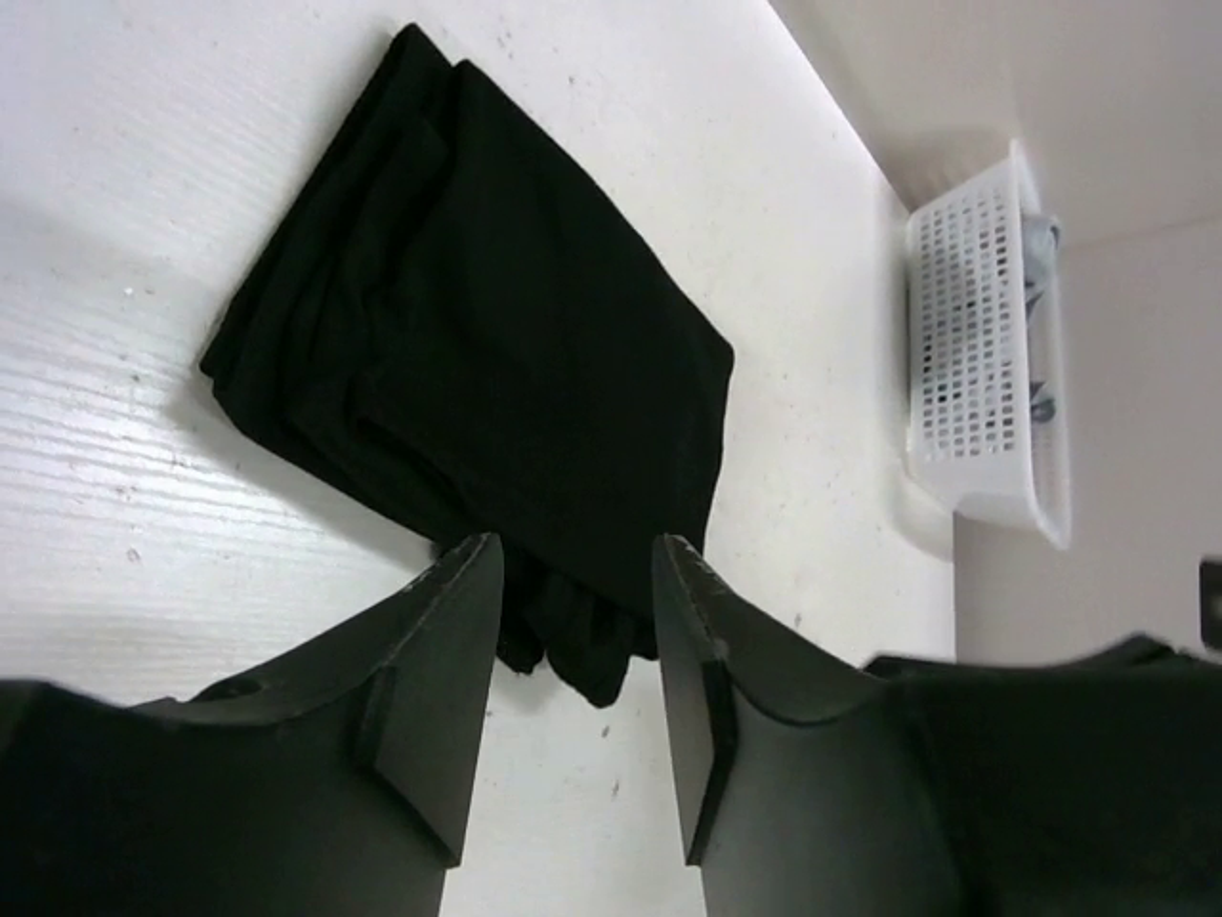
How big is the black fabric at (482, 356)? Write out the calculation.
Physical size ≈ 21.0 cm
Endpoints: (299, 196), (697, 545)
Size in the image = sqrt((697 - 299)^2 + (545 - 196)^2) = 529 px
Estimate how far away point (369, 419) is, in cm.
21.1
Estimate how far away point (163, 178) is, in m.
0.199
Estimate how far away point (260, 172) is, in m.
0.221
